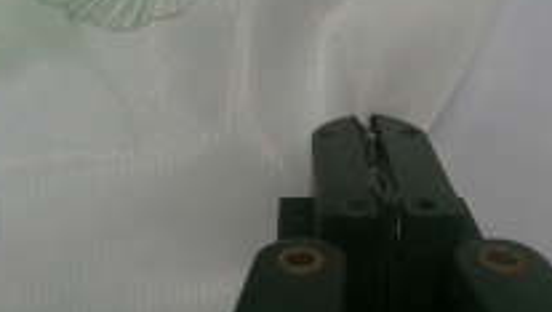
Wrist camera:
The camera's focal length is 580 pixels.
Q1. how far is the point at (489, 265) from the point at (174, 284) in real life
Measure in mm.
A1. approximately 53 mm

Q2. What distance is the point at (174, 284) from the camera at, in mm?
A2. approximately 99 mm

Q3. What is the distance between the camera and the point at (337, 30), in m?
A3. approximately 0.115 m

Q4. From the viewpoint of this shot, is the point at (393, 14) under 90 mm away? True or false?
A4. false

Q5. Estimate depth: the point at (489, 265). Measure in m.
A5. approximately 0.068 m

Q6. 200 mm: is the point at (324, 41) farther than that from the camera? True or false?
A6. false

